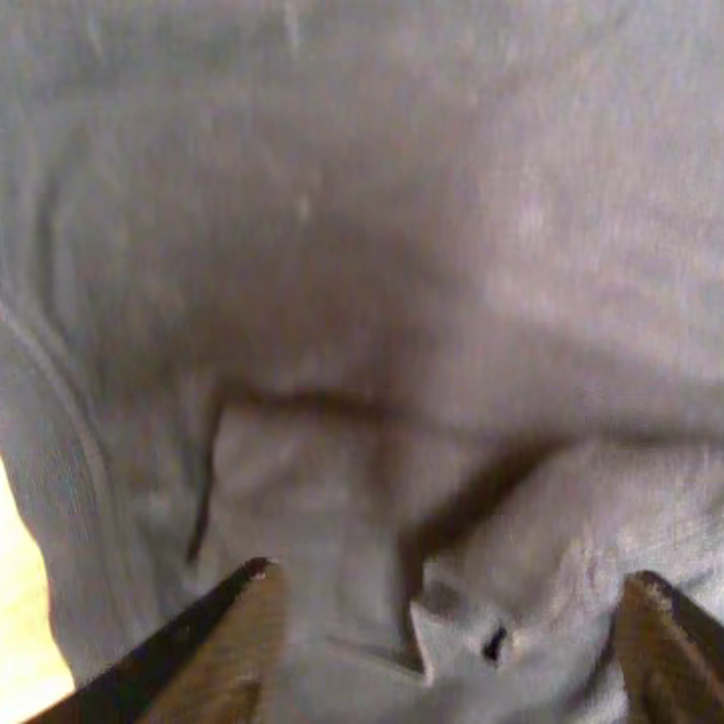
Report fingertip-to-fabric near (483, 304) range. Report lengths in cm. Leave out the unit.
7.0
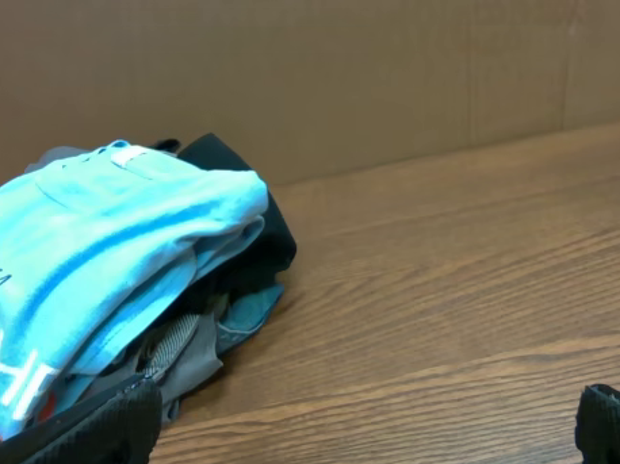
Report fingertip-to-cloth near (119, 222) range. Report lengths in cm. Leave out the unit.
22.8
